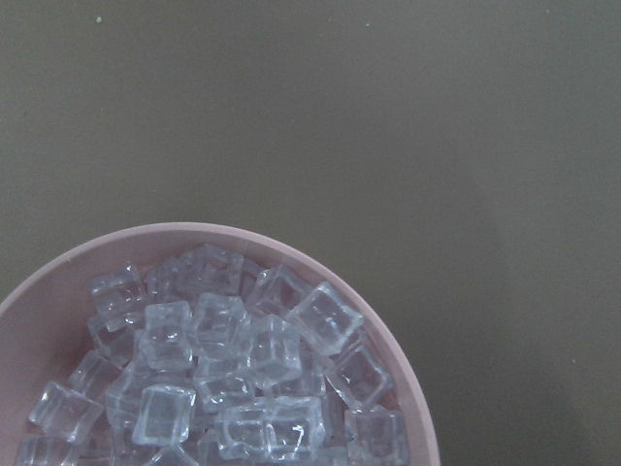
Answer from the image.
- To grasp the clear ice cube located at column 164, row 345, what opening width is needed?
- About 2.0 cm across.
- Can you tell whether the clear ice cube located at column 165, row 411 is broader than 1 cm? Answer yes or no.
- yes
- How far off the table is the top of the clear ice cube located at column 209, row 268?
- It reaches 6.9 cm.
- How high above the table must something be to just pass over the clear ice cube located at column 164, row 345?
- It reaches 7.4 cm.
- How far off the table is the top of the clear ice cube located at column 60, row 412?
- It reaches 6.0 cm.
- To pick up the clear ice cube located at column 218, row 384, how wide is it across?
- Around 2.1 cm, I'd say.
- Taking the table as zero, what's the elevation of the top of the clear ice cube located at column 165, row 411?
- It reaches 7.1 cm.
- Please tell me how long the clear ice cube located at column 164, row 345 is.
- Looks like 3.0 cm.
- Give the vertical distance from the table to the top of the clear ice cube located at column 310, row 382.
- Its top is 7.7 cm up.
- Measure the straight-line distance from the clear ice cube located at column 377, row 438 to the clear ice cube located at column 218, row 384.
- Around 7.4 cm, point to point.
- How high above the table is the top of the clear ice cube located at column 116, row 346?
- Its top is 6.4 cm up.
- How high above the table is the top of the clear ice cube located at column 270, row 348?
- It reaches 7.6 cm.
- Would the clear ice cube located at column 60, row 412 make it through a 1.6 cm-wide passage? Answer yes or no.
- no
